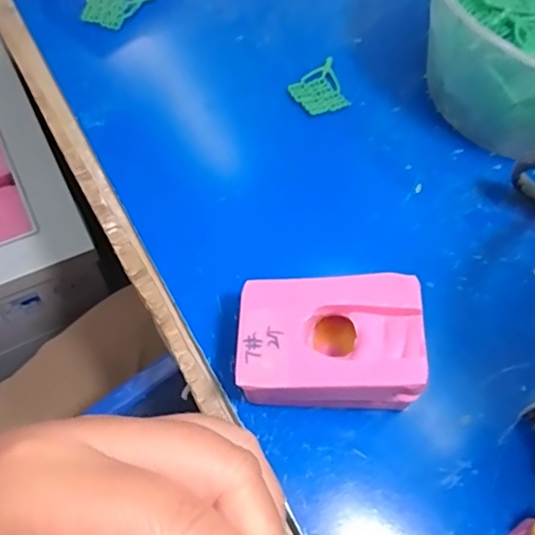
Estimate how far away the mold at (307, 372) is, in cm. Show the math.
Endpoints: (237, 341), (426, 341)
True size: about 7.6 cm
Size in the image = 426 - 237 = 189 px
Focal length: about 530 px
Depth = focal length * true size / size in the image = 530 * 7.6 / 189 = 21.3 cm
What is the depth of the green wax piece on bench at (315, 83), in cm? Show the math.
Endpoints: (292, 98), (338, 79)
True size: about 2.9 cm
Size in the image = sqrt((338 - 292)^2 + (98 - 79)^2) = 50 px
Depth = focal length * true size / size in the image = 530 * 2.9 / 50 = 30.7 cm
